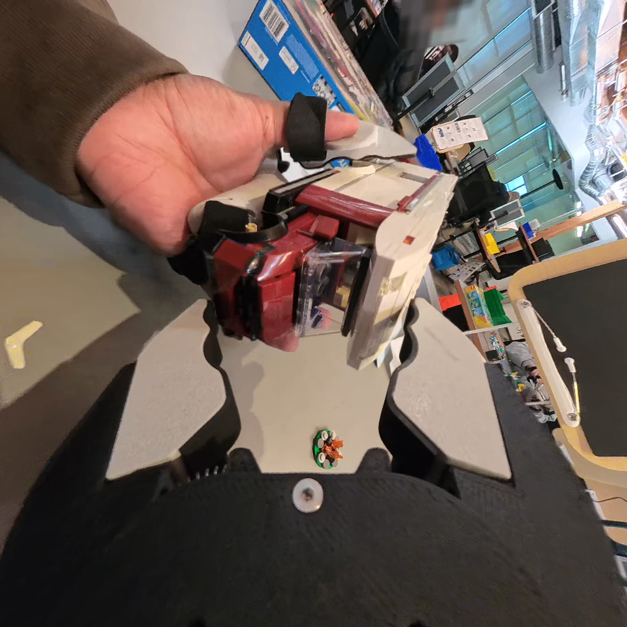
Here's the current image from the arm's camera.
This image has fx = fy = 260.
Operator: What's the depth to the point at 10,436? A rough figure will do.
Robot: The point at 10,436 sits about 12cm away.
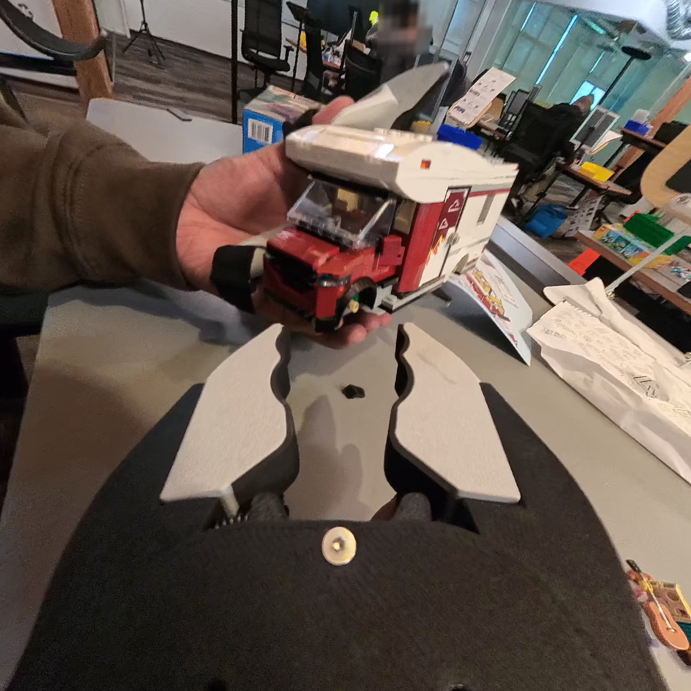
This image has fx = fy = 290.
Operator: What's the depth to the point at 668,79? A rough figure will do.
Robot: The point at 668,79 sits about 460cm away.
